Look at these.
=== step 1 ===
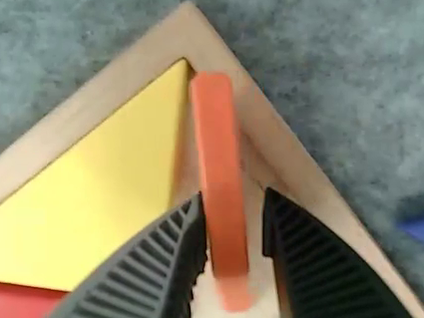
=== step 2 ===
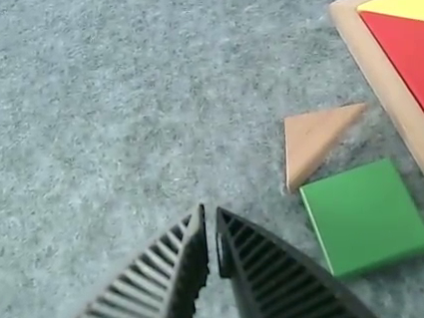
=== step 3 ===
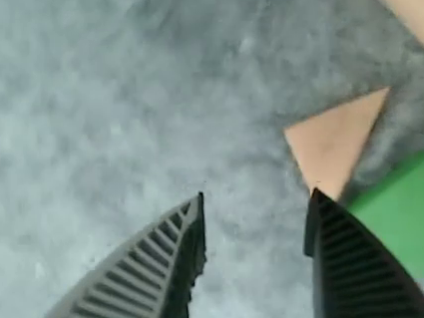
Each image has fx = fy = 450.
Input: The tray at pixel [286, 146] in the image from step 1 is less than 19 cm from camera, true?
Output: Yep
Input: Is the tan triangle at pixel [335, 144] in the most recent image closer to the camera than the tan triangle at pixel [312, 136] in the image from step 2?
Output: Yep
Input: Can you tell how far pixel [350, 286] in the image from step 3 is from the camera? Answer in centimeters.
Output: 8.7
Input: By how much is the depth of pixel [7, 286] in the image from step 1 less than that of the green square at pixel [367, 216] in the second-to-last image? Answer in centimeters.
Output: 2.2
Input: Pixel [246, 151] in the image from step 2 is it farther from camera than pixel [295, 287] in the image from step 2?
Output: Yep
